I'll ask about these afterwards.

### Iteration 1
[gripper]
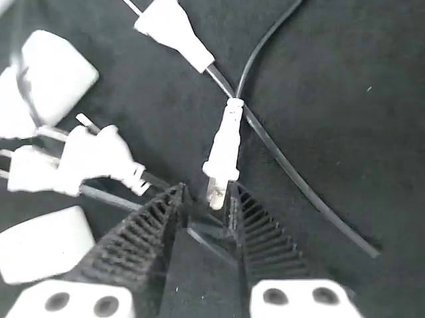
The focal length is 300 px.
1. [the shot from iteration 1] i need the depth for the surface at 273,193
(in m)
around 0.162m

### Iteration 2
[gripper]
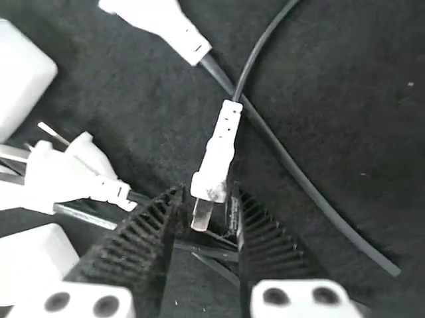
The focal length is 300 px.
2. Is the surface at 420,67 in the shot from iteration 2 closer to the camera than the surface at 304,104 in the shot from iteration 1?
yes
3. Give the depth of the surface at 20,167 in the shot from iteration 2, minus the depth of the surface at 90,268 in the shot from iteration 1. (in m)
0.056m
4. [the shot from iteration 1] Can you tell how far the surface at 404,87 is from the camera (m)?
around 0.145m
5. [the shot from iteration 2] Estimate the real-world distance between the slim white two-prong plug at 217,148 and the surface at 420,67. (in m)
around 0.082m
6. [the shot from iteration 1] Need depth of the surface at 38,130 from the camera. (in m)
around 0.153m
